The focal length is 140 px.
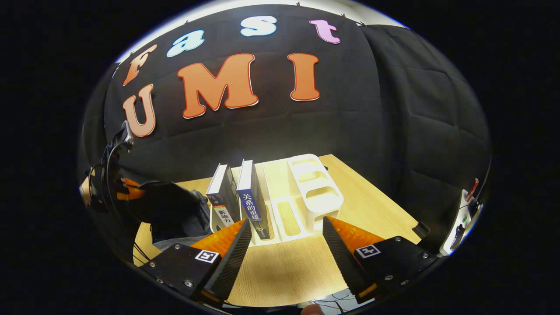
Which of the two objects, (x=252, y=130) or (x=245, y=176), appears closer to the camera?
(x=245, y=176)

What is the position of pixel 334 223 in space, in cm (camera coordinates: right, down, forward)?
(5.3, 7.0, 11.9)

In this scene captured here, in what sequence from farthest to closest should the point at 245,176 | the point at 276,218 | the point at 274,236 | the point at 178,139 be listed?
the point at 178,139 → the point at 276,218 → the point at 274,236 → the point at 245,176

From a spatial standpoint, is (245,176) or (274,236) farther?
(274,236)

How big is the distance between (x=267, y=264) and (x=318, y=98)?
0.794 meters

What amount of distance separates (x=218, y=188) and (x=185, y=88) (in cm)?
54.4

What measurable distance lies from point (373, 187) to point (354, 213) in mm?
198

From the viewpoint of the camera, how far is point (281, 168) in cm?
48.3

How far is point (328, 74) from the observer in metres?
0.560

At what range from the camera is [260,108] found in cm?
59.4

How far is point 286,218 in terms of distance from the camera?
44.3 centimetres

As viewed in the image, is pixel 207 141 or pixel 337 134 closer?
pixel 207 141

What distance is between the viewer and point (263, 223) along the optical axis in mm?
318

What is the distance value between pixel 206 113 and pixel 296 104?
0.427m

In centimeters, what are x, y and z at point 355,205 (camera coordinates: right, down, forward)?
(27.5, 18.8, 44.3)

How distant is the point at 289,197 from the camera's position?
53.7cm

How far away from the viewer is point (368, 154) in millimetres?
910

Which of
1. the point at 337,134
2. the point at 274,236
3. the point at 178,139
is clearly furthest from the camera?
the point at 337,134

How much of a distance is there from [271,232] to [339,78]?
85.4cm

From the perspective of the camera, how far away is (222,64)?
0.419 meters

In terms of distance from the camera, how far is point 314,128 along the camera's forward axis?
0.720 meters

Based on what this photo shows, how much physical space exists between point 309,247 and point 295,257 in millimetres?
50

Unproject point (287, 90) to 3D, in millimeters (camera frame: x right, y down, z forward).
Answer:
(29, -369, 573)
